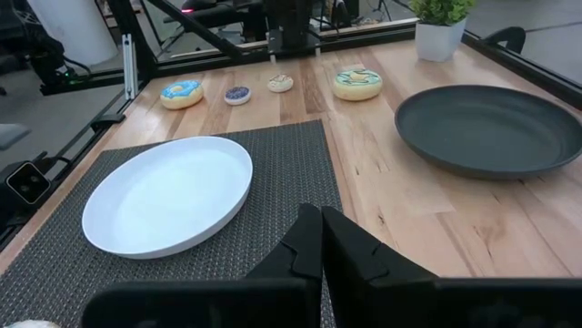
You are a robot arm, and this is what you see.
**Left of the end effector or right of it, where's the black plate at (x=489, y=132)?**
Right

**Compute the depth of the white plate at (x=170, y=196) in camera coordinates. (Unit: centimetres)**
35.7cm

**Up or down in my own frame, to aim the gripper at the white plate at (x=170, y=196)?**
Down

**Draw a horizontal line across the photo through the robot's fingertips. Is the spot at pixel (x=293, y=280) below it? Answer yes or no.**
Yes

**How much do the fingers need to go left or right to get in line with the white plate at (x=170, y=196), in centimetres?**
15.8cm left

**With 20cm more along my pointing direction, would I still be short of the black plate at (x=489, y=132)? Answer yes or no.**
Yes

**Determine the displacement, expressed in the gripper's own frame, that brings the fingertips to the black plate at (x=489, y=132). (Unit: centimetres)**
23.5cm right; 3.4cm down; 26.4cm forward

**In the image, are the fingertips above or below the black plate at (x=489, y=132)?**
Below

